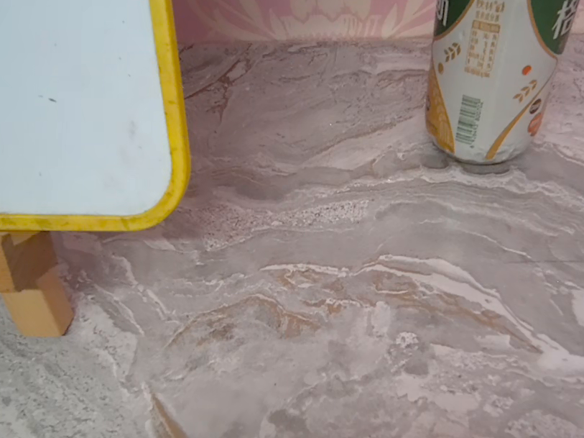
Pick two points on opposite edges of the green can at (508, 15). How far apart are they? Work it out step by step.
True size ≈ 6.1 cm
Edge pixels: (435, 7), (571, 23)
Size in the image = √((571 - 435)² + (23 - 7)²) = 137 px
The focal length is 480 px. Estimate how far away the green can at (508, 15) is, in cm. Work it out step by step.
Depth = focal length × true size / size in the image = 480 × 6.1 / 137 = 21.4 cm
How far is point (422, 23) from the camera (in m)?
0.396
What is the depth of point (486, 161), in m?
0.268
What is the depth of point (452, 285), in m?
0.227
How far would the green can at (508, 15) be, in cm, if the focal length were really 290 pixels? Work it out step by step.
Depth = focal length × true size / size in the image = 290 × 6.1 / 137 = 12.9 cm
